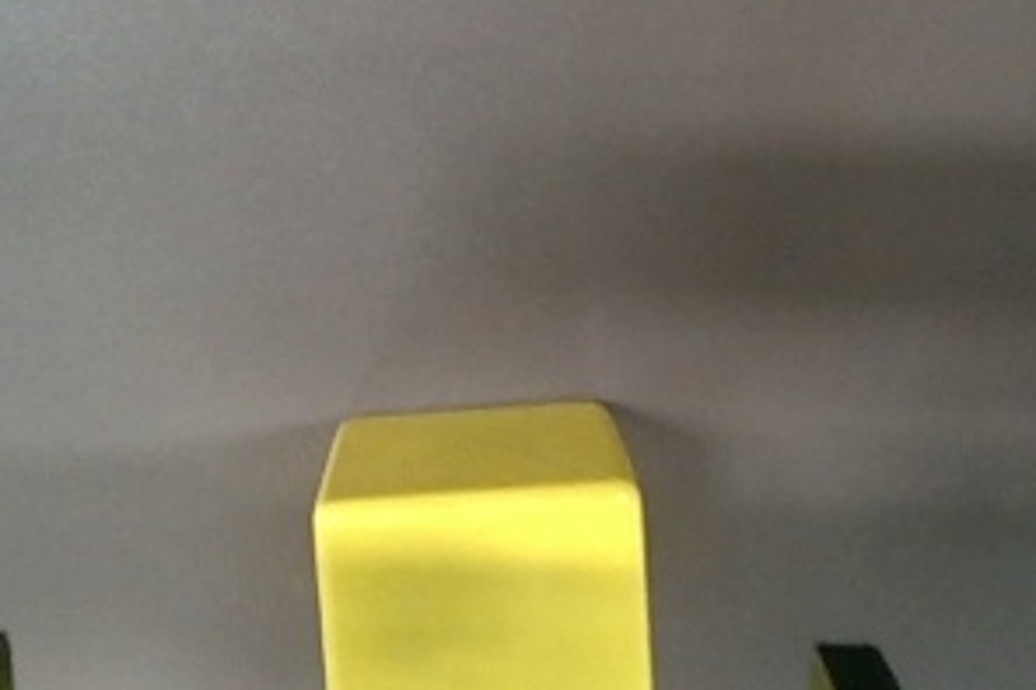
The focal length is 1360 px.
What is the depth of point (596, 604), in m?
0.208
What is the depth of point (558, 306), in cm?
25.5
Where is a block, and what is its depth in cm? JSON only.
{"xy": [481, 600], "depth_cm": 20.7}
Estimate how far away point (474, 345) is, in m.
0.255
